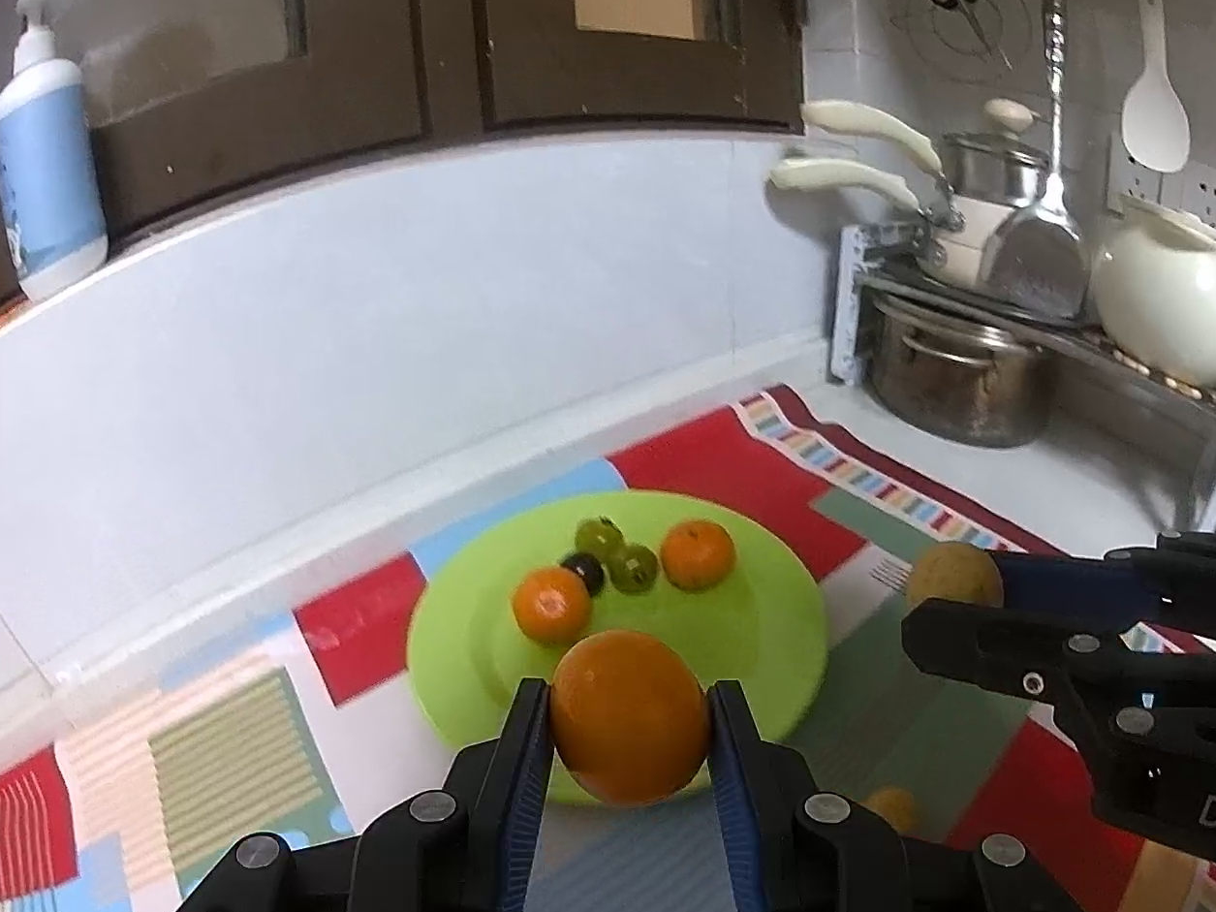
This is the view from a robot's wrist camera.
(1) If a cover slid in from the right edge of the image, would the yellow fruit @ [950, 572] be hidden after or before the orange @ [627, 707]?
(A) after
(B) before
Solution: (B)
(2) If a cursor that belongs on the orange @ [627, 707] sat on the yellow fruit @ [950, 572] instead, which way would it be off, right or left?
(A) left
(B) right
Solution: (B)
